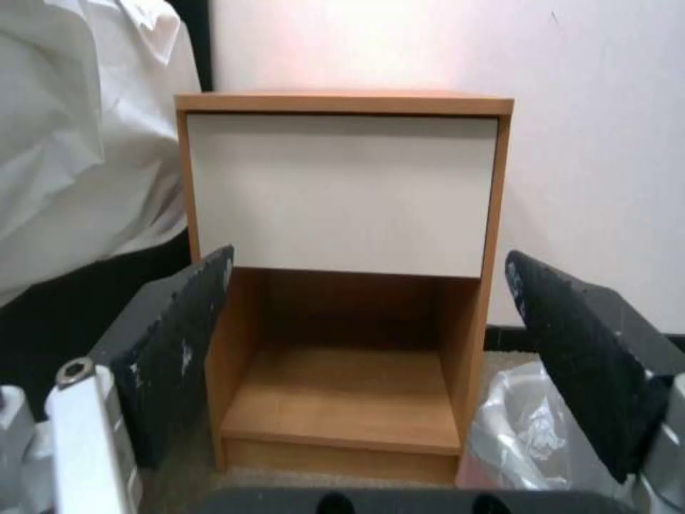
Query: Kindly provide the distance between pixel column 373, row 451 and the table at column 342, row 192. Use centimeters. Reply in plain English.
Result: Taking depth into account, pixel column 373, row 451 and the table at column 342, row 192 are 30.6 centimetres apart.
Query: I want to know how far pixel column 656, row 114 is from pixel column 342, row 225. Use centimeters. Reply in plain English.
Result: Straight-line distance, pixel column 656, row 114 to pixel column 342, row 225: 66.4 centimetres.
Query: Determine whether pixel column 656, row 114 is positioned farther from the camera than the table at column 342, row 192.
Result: Yes
